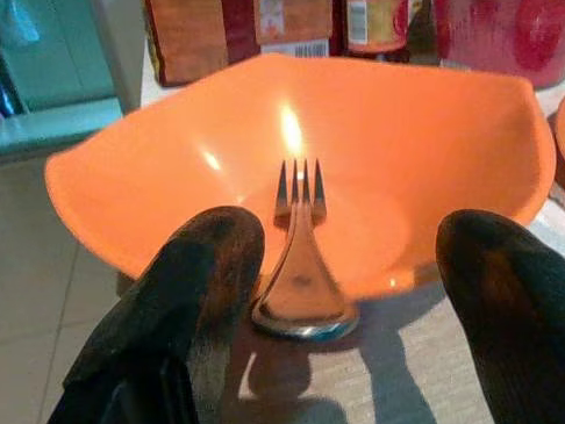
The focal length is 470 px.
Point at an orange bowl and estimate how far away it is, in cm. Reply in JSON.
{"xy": [156, 165], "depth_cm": 21.3}
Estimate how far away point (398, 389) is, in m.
0.15
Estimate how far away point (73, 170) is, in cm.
18.3
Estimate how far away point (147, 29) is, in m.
0.41
